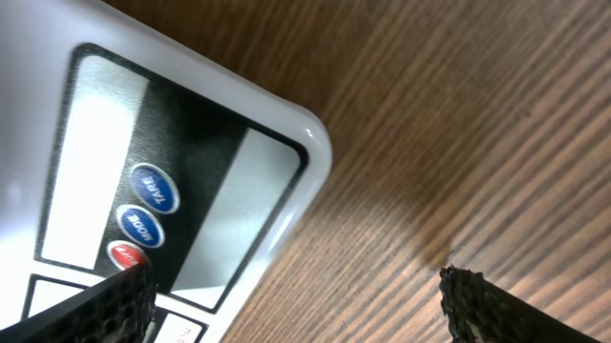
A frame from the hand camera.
[INFO] gripper translation to the small white rectangular digital scale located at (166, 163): Left: 3.3cm, up: 4.1cm and back: 0.3cm
